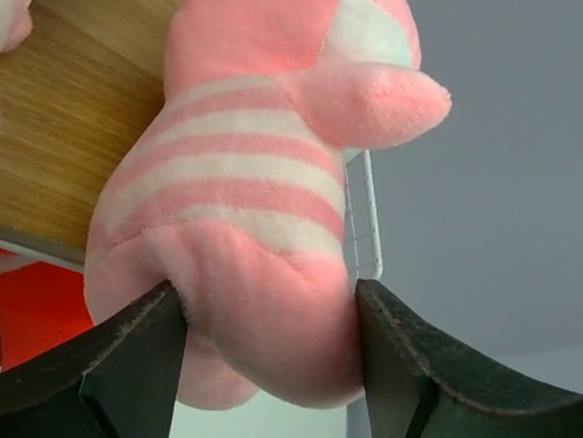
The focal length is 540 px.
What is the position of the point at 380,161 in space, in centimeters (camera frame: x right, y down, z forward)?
(9.2, -5.9, 56.2)

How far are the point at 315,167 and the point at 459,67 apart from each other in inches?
14.37

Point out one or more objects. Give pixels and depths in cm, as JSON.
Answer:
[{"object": "pink striped animal", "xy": [248, 167], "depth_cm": 13.4}]

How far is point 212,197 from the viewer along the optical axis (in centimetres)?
13.2

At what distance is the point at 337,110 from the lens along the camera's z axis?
5.57 inches

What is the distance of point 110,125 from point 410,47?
12.2 cm

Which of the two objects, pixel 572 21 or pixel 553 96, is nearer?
pixel 572 21

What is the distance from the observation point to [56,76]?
8.03 inches

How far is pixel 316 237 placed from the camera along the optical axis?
133 mm

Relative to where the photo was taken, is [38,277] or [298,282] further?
[38,277]

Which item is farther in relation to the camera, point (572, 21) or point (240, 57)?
point (572, 21)

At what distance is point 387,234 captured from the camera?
66.8 centimetres

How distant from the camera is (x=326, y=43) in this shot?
149 mm

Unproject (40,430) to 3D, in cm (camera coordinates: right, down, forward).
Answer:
(-3.2, 2.7, 6.7)

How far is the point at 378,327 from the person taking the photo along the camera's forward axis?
4.70 inches

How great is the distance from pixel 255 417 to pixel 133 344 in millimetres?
762

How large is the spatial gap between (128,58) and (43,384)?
0.625 feet

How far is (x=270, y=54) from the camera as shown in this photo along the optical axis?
5.95 inches
